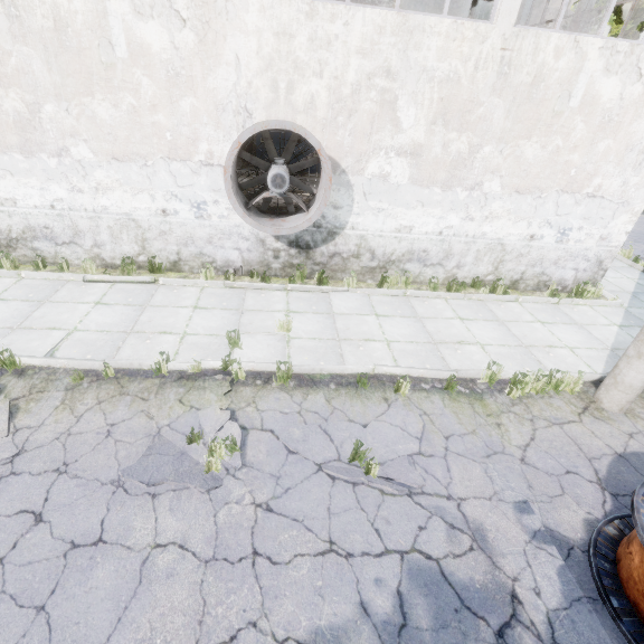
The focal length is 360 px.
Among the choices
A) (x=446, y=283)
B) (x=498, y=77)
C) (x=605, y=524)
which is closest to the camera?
(x=605, y=524)

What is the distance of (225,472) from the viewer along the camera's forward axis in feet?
14.4

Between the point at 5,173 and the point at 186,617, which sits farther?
the point at 5,173

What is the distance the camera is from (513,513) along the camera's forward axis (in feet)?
14.4

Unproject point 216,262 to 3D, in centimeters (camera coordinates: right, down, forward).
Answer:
(-265, -147, 891)

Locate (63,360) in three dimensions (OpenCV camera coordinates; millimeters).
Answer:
(-4165, 629, 5592)

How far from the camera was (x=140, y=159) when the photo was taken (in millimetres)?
7557

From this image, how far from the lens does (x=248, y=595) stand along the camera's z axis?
3322mm

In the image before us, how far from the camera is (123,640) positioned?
2933mm

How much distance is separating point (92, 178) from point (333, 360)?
256 inches

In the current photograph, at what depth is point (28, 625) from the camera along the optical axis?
2934mm

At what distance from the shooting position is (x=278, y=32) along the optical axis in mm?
6717

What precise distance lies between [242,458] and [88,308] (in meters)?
5.00

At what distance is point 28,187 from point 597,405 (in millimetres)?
11994

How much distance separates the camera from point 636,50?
7442 millimetres

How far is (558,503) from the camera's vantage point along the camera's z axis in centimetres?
457

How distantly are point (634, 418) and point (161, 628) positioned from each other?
741 cm

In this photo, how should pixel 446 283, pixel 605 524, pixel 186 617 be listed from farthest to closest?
1. pixel 446 283
2. pixel 605 524
3. pixel 186 617

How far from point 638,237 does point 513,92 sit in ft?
44.2

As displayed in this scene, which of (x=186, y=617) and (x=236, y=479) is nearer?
(x=186, y=617)

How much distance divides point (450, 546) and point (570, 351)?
5675mm

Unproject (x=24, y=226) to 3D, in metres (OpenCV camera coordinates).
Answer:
(-6.81, -2.17, 8.03)
